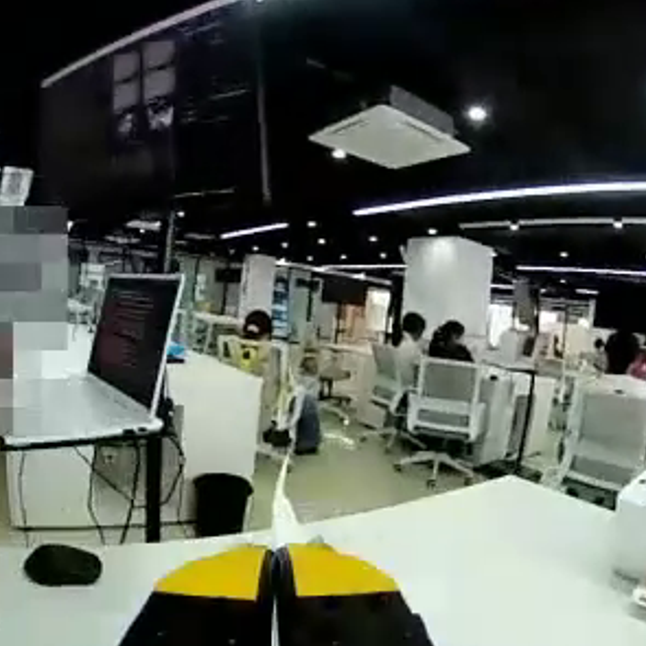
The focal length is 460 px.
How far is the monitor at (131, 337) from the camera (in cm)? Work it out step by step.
Physical span ≈ 22.0 cm
Edges: (120, 392), (145, 277)
Span in pixels = √((145 - 120)² + (392 - 277)²) = 118 px
Distance = focal length · physical span / span in pixels = 460 · 22.0 / 118 = 85.8 cm
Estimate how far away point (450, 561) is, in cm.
62.6
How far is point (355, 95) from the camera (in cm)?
293.8
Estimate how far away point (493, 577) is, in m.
0.570
